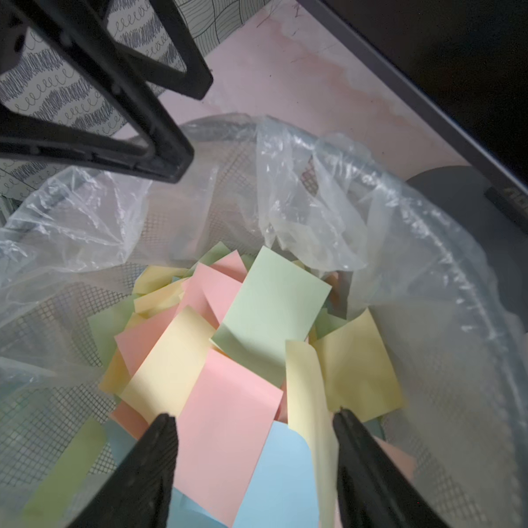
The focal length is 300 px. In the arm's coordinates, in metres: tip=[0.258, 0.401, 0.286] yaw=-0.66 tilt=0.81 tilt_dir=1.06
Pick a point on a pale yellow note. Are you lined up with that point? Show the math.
Pale yellow note: pixel (308, 401)
Going straight down, the gripper lands at: (274, 402)
Gap right in the image ≈ 0.020 m
Gap up in the image ≈ 0.000 m
Image right, in the arm's axes = (cos(yaw), sin(yaw)) = (cos(-0.66), sin(-0.66)) = (0.790, -0.613)
Image up, in the arm's axes = (-sin(yaw), cos(yaw)) = (0.613, 0.790)
Move = gap right × image right + gap up × image up = 0.020 × (0.790, -0.613) + 0.000 × (0.613, 0.790) = (0.016, -0.012) m
New position = tip + move = (0.258, 0.401) + (0.016, -0.012) = (0.274, 0.389) m
Length of the move = √(0.016² + (-0.012)²) = 0.02000 m
Lined up (within 0.02 m)? 0.02000 ≥ 0.02, so no
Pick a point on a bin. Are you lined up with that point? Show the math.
Bin: pixel (51, 320)
Going straight down, the gripper lands at: (274, 402)
Gap right in the image ≈ -0.120 m
Gap up in the image ≈ 0.040 m
Image right, in the arm's axes = (cos(yaw), sin(yaw)) = (cos(-0.66), sin(-0.66)) = (0.790, -0.613)
Image up, in the arm's axes = (-sin(yaw), cos(yaw)) = (0.613, 0.790)
Move = gap right × image right + gap up × image up = -0.120 × (0.790, -0.613) + 0.040 × (0.613, 0.790) = (-0.070, 0.105) m
New position = tip + move = (0.258, 0.401) + (-0.070, 0.105) = (0.188, 0.506) m
Length of the move = √((-0.070)² + 0.105²) = 0.126 m
Lined up (within 0.02 m)? 0.126 ≥ 0.02, so no
